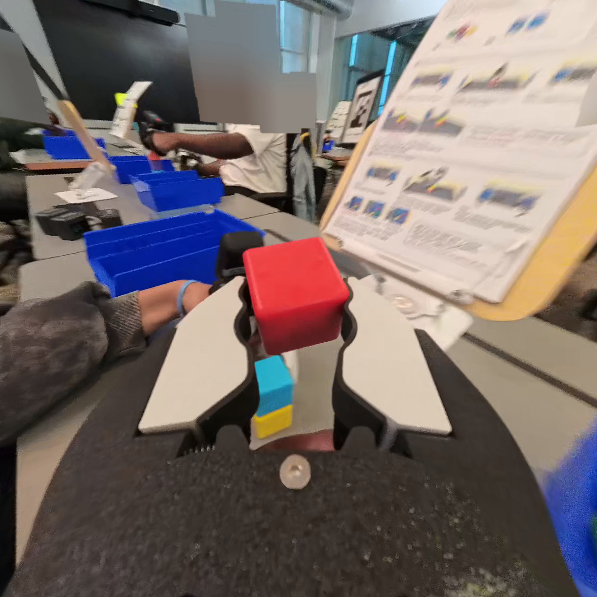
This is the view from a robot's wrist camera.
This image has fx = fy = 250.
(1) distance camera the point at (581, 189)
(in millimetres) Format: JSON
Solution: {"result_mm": 269}
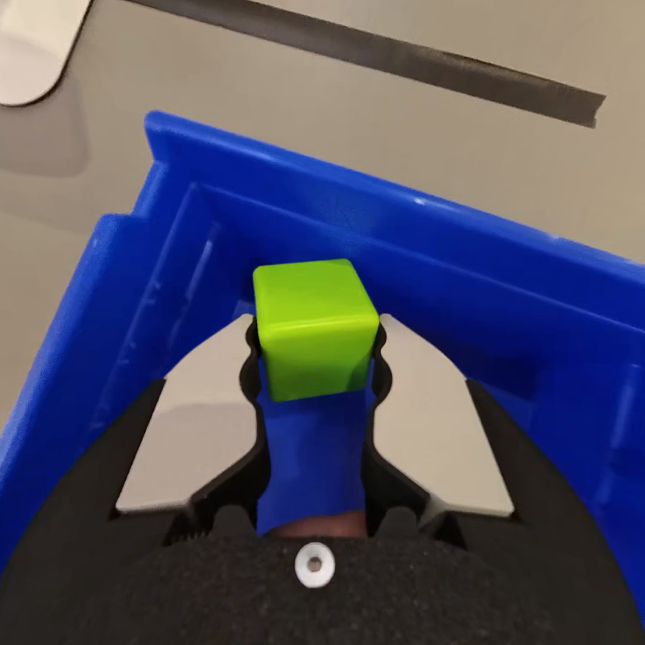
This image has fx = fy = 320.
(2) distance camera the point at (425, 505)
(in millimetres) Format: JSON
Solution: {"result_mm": 62}
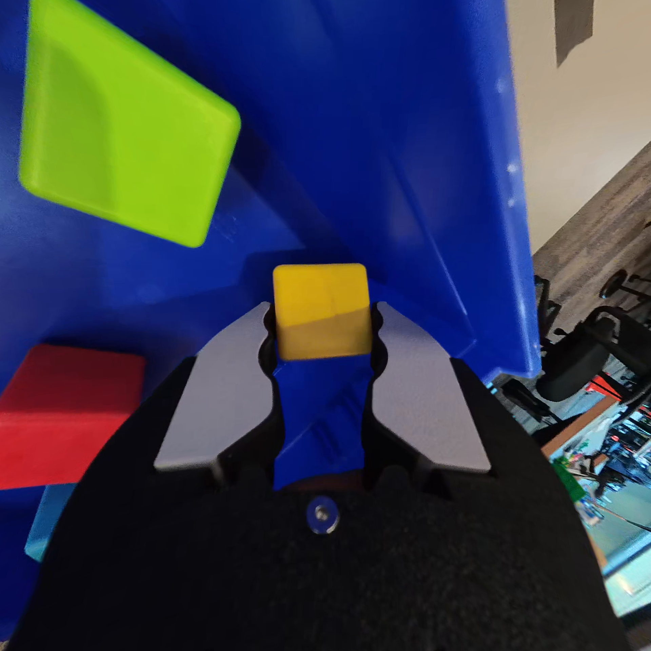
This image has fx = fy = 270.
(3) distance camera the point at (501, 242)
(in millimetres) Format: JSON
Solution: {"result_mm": 64}
